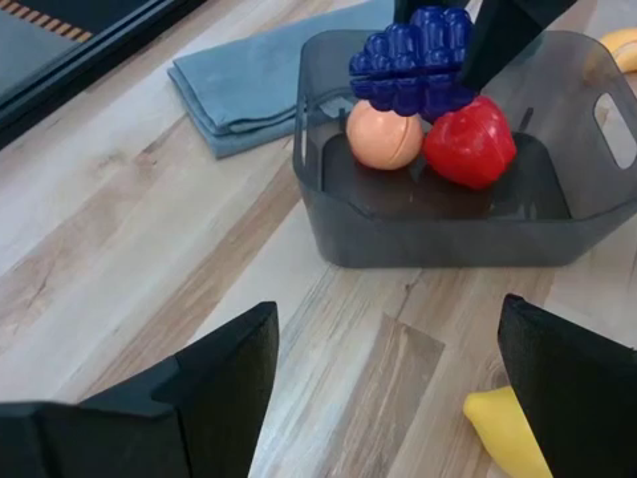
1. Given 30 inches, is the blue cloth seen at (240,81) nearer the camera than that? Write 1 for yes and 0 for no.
1
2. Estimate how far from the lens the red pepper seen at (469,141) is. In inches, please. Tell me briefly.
Looks like 10.6 inches.
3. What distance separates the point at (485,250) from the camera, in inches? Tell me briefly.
9.8 inches from the camera.
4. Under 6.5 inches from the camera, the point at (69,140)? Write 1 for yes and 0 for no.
0
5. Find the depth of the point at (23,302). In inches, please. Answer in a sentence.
The depth is 10.7 inches.
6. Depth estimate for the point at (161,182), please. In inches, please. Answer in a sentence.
It's about 12.6 inches away.
